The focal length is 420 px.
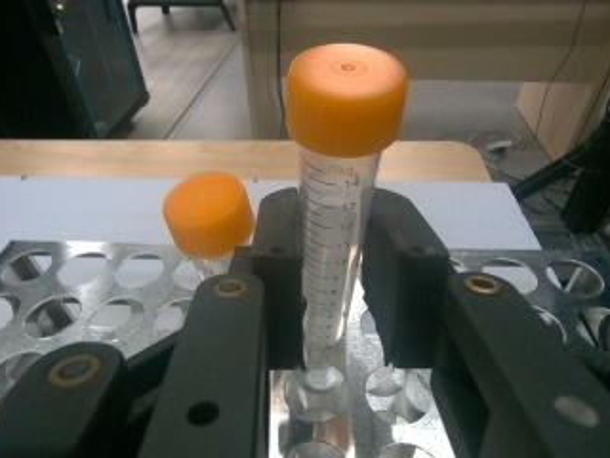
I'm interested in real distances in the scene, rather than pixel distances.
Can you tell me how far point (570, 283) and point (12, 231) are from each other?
1.123 feet

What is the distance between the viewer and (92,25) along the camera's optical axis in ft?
4.882

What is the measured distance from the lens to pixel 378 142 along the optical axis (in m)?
0.064

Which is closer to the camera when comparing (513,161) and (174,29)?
(513,161)

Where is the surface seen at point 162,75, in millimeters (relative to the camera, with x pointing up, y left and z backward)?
(906, 838, -2433)

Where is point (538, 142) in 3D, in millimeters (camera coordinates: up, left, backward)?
(359, -967, -1712)

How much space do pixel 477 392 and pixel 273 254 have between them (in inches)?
1.71

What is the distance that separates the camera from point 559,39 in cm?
122.8

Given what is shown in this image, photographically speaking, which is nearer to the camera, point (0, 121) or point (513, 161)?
point (0, 121)

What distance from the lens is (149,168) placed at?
0.396m

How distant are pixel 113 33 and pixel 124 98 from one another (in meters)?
0.251

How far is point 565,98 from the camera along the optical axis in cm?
151.0

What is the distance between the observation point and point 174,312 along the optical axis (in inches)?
5.82

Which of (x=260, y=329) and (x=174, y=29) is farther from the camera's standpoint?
(x=174, y=29)

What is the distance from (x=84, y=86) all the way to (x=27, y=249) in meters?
1.540

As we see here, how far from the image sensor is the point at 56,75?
130.7cm

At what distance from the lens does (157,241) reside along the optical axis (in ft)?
0.932
